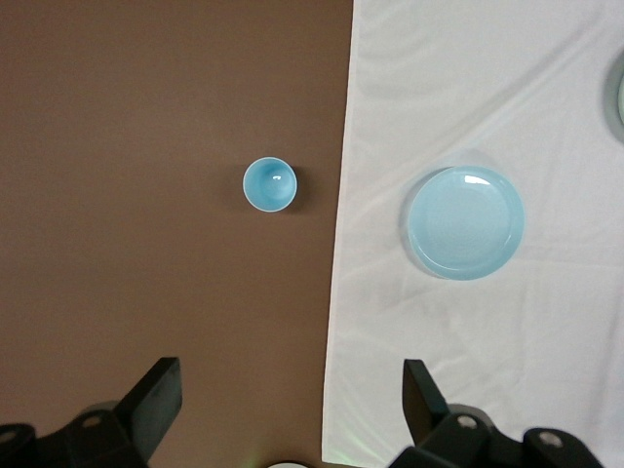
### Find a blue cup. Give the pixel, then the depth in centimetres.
(270, 185), 61.1 cm

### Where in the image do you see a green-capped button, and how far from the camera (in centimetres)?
No green-capped button in view, so I can't say.

